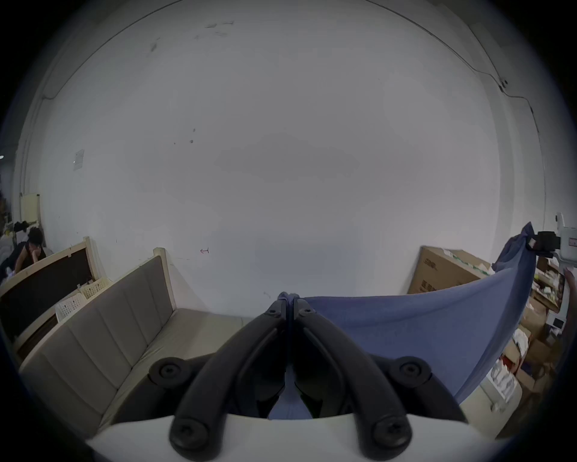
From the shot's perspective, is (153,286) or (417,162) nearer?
(153,286)

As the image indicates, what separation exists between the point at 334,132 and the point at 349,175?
0.22m

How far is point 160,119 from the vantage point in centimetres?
61.7

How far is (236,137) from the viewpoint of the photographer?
0.69 meters

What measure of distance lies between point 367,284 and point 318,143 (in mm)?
798

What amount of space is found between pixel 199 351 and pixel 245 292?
0.40 m

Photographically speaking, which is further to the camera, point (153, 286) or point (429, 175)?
point (429, 175)

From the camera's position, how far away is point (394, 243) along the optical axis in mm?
847

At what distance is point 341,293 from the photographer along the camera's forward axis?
0.90 metres

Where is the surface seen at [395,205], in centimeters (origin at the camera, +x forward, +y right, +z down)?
(79.7, 57.6, -14.1)

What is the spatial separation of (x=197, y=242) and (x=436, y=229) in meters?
1.43

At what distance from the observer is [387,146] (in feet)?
2.36

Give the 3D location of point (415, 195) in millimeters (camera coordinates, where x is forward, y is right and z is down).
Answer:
(788, 719, -204)

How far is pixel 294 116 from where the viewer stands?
67.4 centimetres

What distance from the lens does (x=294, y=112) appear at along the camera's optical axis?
670 millimetres

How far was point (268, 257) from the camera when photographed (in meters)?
0.83

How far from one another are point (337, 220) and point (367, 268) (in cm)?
33.3

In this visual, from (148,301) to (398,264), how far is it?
1.37m

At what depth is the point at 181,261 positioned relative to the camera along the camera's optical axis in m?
0.81

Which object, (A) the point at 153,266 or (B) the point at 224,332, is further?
(B) the point at 224,332

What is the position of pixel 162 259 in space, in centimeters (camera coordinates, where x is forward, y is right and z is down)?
(75.9, -68.7, 15.0)
